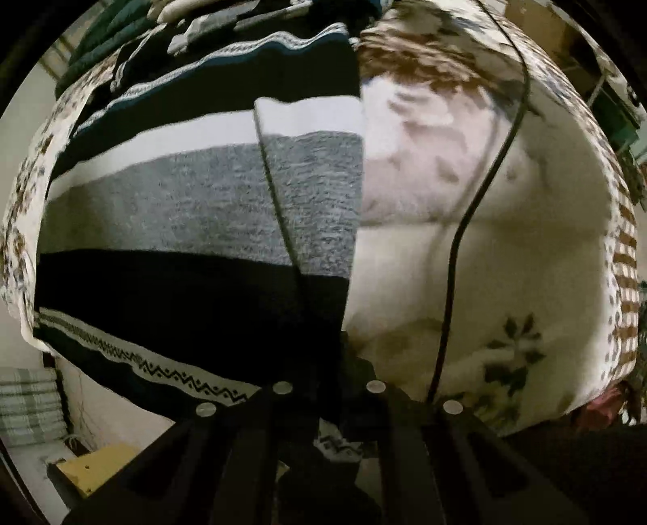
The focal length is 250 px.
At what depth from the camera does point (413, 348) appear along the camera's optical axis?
0.404 feet

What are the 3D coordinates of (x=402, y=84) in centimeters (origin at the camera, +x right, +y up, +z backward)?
(5.8, 13.9, -13.3)

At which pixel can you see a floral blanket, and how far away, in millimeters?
(506, 263), 126 millimeters

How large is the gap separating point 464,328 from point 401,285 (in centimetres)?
4.6

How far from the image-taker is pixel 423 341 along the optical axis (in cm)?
12.3

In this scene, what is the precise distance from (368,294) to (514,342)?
0.10m

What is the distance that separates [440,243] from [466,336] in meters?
0.06

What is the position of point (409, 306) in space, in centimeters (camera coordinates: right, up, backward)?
(4.6, -1.7, -12.7)

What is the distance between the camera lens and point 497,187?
0.412ft

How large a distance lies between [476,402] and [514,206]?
128 mm

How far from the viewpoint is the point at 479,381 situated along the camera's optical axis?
0.12 meters

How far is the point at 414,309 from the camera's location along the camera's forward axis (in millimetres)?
126

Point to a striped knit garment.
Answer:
[194, 226]

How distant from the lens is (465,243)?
12.9cm

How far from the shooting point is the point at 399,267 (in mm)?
130

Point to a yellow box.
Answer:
(97, 465)

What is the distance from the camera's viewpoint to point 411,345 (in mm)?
123
